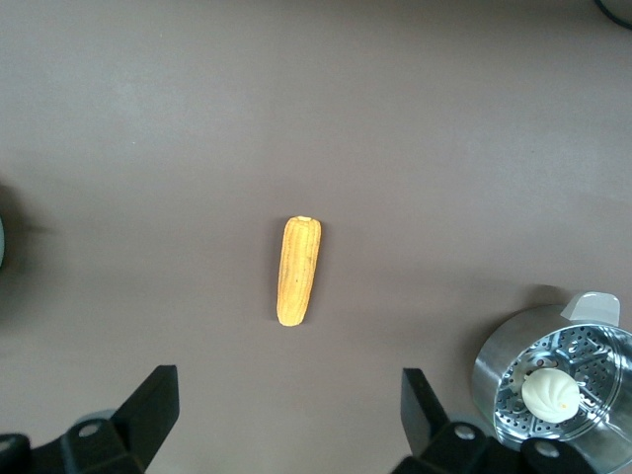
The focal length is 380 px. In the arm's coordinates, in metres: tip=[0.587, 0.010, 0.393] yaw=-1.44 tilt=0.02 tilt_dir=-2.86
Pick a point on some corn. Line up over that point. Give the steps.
Corn: at (301, 236)
Where the gripper would land: (306, 246)
Offset right in the image ≈ -0.007 m
Offset up in the image ≈ 0.014 m
Image right, in the arm's axes = (cos(yaw), sin(yaw)) = (cos(-1.44), sin(-1.44)) = (0.130, -0.991)
Image up, in the arm's axes = (-sin(yaw), cos(yaw)) = (0.991, 0.130)
Move = offset right × image right + offset up × image up = -0.007 × (0.130, -0.991) + 0.014 × (0.991, 0.130) = (0.013, 0.009) m
Target = tip + move = (0.587, 0.010) + (0.013, 0.009) = (0.600, 0.019) m
Distance to move = √(0.013² + 0.009²) = 0.016 m
Lined up already (within 0.02 m)? 0.016 < 0.02, so yes
